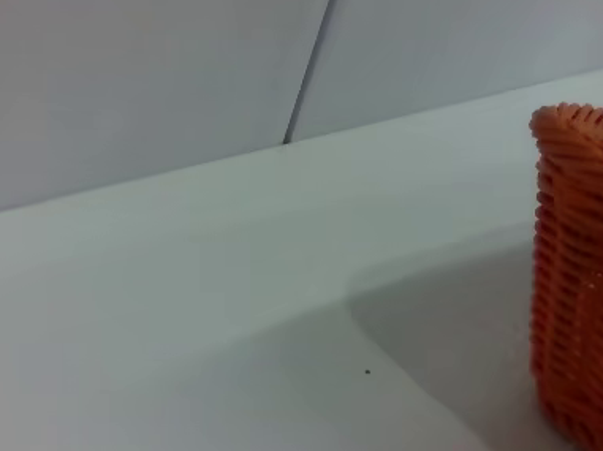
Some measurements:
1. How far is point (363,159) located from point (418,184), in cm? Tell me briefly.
From point (363,159) to point (418,184) it is 2.9 centimetres.
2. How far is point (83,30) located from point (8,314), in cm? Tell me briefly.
From point (83,30) to point (8,314) it is 9.8 centimetres.
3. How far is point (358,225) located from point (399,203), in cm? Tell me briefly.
From point (358,225) to point (399,203) it is 3.4 centimetres.
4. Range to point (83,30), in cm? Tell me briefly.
The depth of point (83,30) is 32.0 centimetres.
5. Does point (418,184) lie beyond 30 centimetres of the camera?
Yes.
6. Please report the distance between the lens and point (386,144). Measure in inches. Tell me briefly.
In camera coordinates, point (386,144) has a depth of 18.8 inches.
